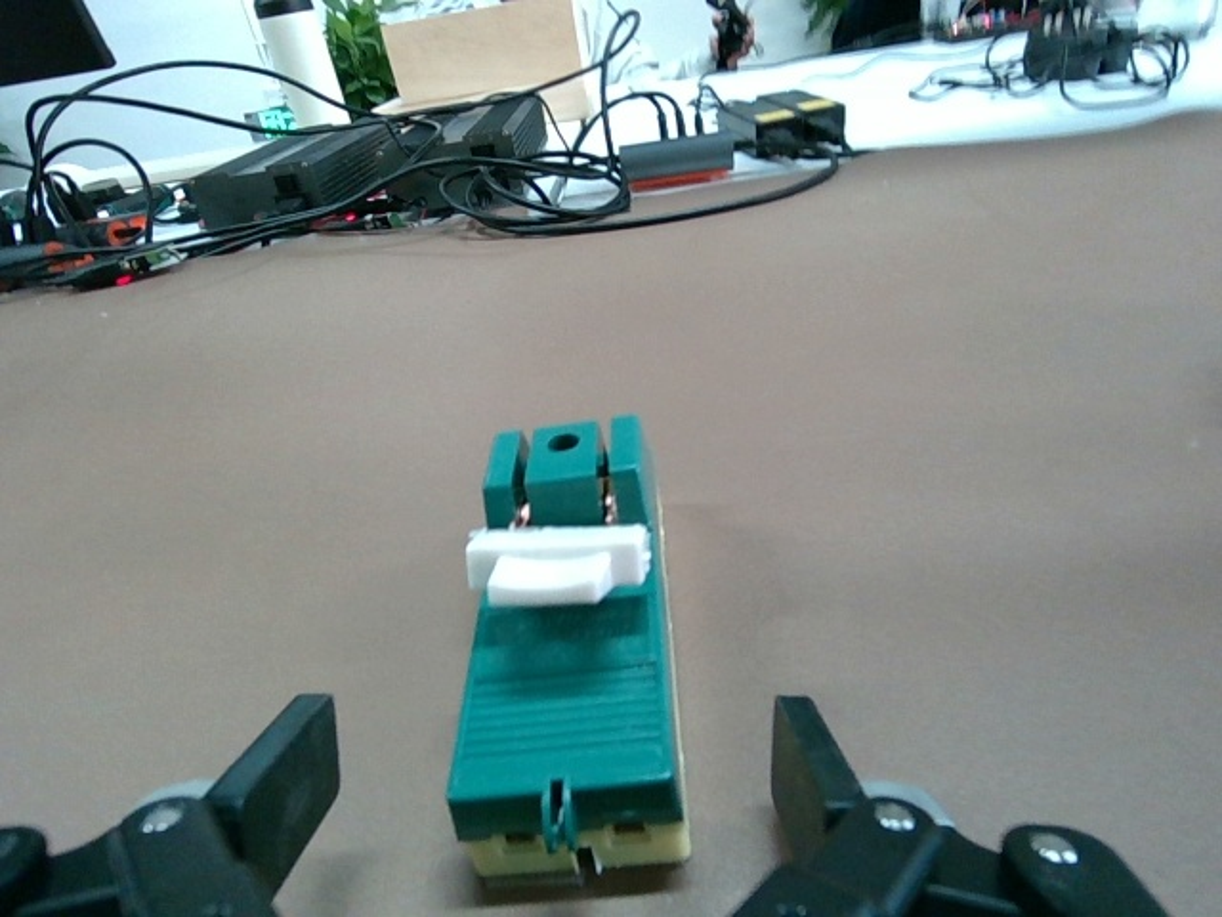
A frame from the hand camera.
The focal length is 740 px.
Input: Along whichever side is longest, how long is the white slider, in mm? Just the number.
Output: 39
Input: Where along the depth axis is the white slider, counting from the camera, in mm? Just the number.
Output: 154
